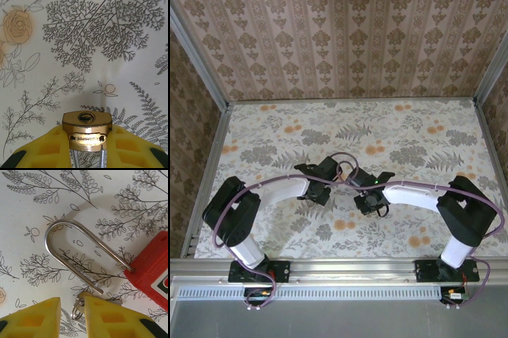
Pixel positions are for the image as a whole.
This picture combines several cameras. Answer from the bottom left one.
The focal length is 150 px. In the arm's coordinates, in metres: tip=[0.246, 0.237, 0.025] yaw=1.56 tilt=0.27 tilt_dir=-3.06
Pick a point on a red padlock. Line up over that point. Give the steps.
Red padlock: at (162, 274)
Spot straight below the gripper: (72, 293)
Offset right in the picture ≈ 0.051 m
Offset up in the picture ≈ 0.022 m
Picture right, in the arm's axes = (cos(yaw), sin(yaw)) = (cos(1.56), sin(1.56)) = (0.011, 1.000)
Picture up, in the arm's axes = (-sin(yaw), cos(yaw)) = (-1.000, 0.011)
Move = offset right × picture right + offset up × picture up = 0.051 × (0.011, 1.000) + 0.022 × (-1.000, 0.011) = (-0.021, 0.051) m
New position = tip + move = (0.246, 0.237) + (-0.021, 0.051) = (0.225, 0.288) m
Length of the move = √((-0.021)² + 0.051²) = 0.055 m
Lined up before the move (within 0.02 m)? 0.055 ≥ 0.02, so no
